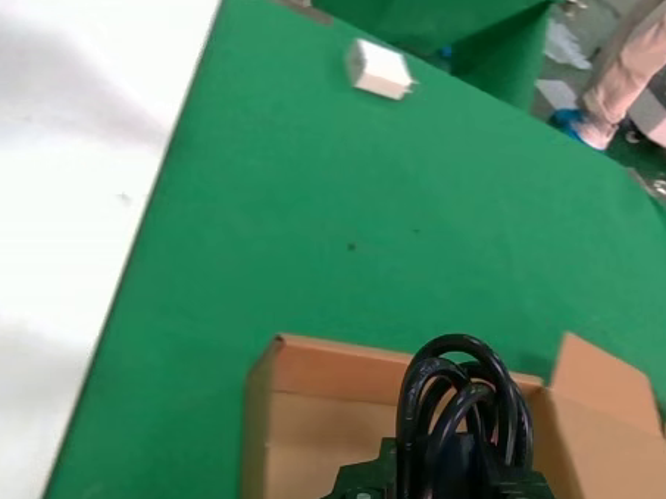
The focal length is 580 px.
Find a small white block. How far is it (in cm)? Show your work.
Pixel: (377, 68)
Edge pixels: (347, 59), (414, 82)
Span in the image = sqrt((414 - 347)^2 + (82 - 59)^2) = 71 px
Physical span: about 6.9 cm
Distance = focal length * physical span / span in the image = 580 * 6.9 / 71 = 56.4 cm
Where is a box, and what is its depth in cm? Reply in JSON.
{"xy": [321, 396], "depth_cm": 32.6}
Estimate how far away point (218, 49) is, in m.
0.48
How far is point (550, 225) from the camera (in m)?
0.59
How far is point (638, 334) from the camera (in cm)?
55.8
